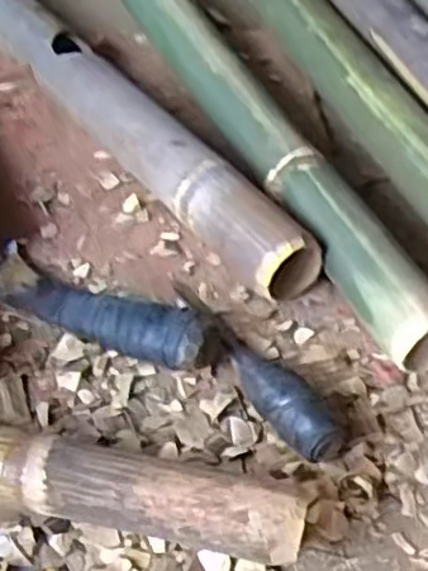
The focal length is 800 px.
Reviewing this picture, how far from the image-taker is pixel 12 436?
1.572 feet

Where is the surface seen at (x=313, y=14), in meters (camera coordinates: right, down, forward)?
(0.094, -0.249, 0.800)

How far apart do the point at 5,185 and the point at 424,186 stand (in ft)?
1.169

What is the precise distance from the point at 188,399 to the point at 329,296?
0.469ft

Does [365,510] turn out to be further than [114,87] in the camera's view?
No

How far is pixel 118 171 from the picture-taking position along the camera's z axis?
73.5 centimetres

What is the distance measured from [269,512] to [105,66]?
19.11 inches

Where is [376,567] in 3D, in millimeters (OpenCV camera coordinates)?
(102, 176, 477)

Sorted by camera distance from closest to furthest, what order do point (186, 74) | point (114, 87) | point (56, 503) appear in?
point (56, 503) < point (114, 87) < point (186, 74)

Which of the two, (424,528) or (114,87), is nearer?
(424,528)

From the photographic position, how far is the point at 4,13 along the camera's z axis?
0.846 metres

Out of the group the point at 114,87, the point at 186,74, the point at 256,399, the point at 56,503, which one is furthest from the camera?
the point at 186,74

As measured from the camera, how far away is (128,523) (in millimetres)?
463

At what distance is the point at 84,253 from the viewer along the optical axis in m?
0.667

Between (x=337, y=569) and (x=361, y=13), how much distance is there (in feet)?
1.770

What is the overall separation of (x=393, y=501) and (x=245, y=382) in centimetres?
12.8

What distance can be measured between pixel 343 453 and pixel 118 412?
0.522 feet

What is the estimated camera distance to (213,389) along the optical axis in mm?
569

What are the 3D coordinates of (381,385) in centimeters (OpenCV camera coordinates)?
(12.0, 7.2, 56.5)

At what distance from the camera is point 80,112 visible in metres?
0.756

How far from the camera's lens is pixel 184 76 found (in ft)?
2.840

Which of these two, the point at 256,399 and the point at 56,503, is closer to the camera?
the point at 56,503

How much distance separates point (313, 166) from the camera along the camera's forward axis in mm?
641
